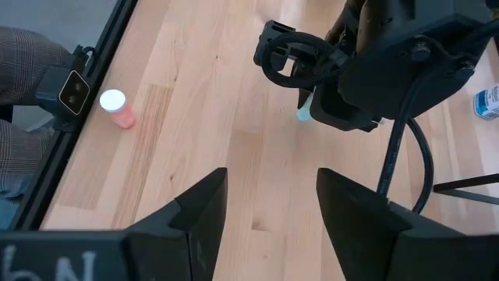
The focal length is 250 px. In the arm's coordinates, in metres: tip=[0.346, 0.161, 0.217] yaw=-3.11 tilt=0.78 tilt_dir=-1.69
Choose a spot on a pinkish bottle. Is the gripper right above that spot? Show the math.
Pinkish bottle: pixel (117, 108)
Spot straight below the gripper: (231, 226)
Offset right in the picture ≈ -0.137 m
Offset up in the picture ≈ 0.115 m
Picture right, in the arm's axes = (cos(yaw), sin(yaw)) = (cos(-3.11), sin(-3.11)) = (-1.000, -0.032)
Picture up, in the arm's axes = (-sin(yaw), cos(yaw)) = (0.032, -1.000)
Move = offset right × picture right + offset up × picture up = -0.137 × (-1.000, -0.032) + 0.115 × (0.032, -1.000) = (0.141, -0.111) m
Goal = tip + move = (0.346, 0.161) + (0.141, -0.111) = (0.487, 0.050) m
Length of the move = √(0.141² + (-0.111)²) = 0.179 m
Lined up (within 0.02 m)? 0.179 ≥ 0.02, so no
